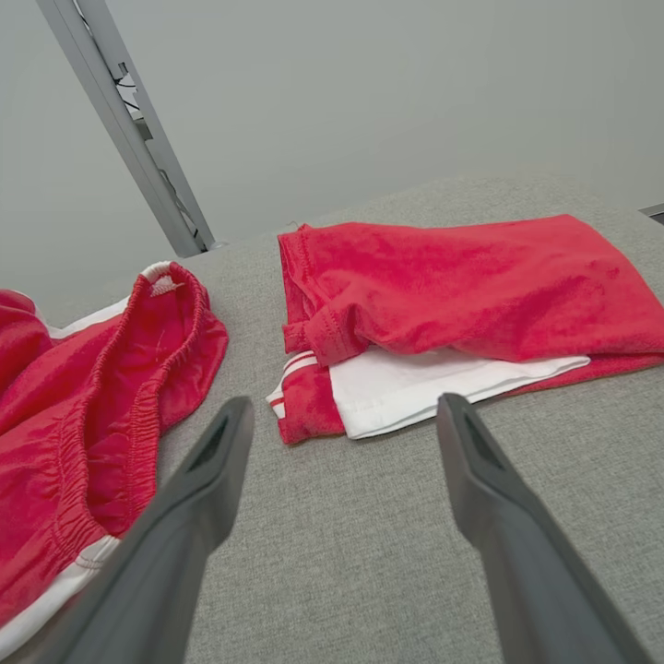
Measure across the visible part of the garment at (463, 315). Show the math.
Actual size ≈ 20.2 cm
Opposite edges: (284, 336), (653, 294)
Size in pixels = √((653 - 284)² + (336 - 294)²) = 371 px
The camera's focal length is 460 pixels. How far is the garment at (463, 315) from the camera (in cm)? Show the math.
Distance = focal length × actual size / size in pixels = 460 × 20.2 / 371 = 25.0 cm
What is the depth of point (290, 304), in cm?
30.3
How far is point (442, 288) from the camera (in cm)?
26.4
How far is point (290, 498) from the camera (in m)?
0.217
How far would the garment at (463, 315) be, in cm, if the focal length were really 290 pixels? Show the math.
Distance = focal length × actual size / size in pixels = 290 × 20.2 / 371 = 15.8 cm
